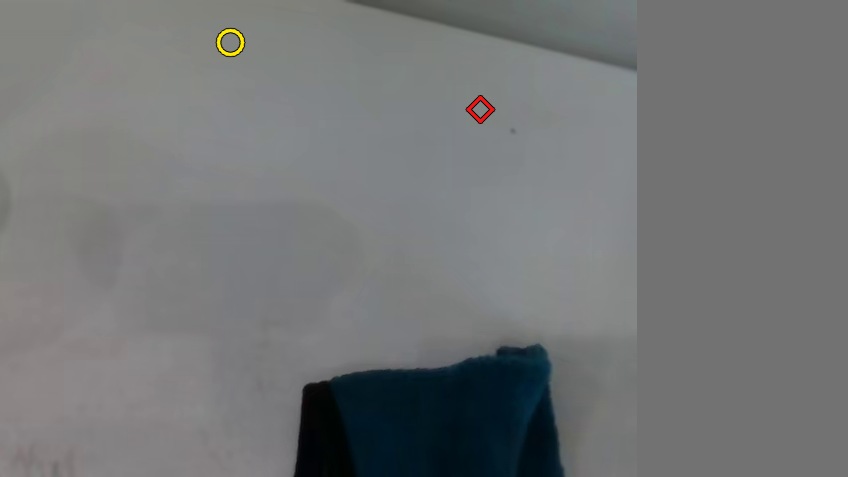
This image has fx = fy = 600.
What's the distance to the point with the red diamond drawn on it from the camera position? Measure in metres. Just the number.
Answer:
0.31
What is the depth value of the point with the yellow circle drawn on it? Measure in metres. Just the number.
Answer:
0.33
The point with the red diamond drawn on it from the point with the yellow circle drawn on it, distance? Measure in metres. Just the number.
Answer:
0.14
